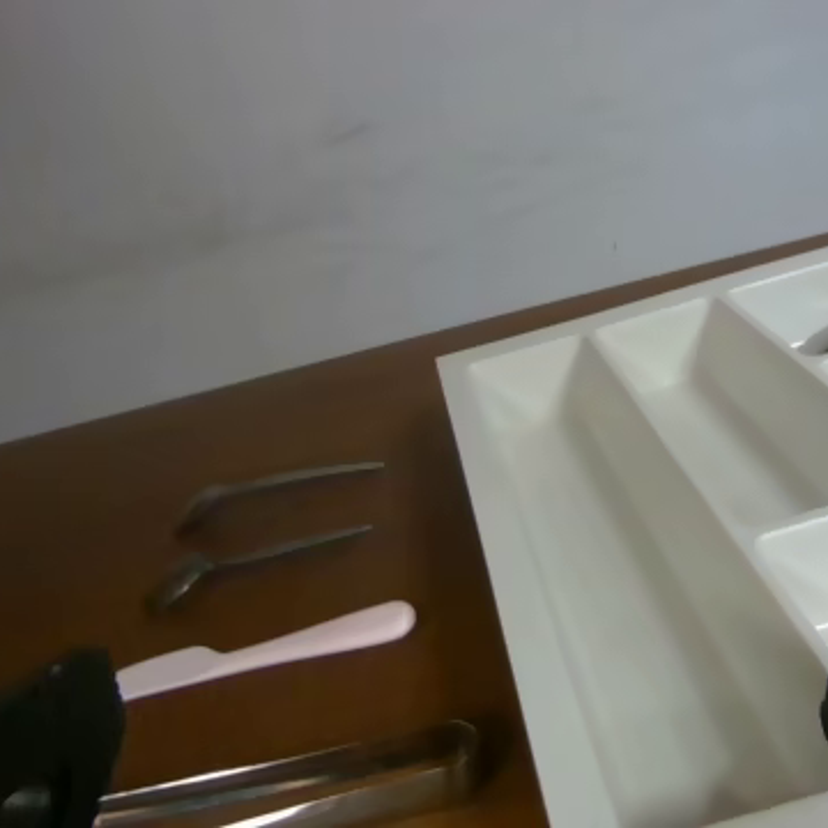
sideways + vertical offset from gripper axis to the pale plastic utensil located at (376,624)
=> Move the gripper 47 mm to the left and 165 mm down.
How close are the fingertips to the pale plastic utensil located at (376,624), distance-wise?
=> That's about 260 mm.
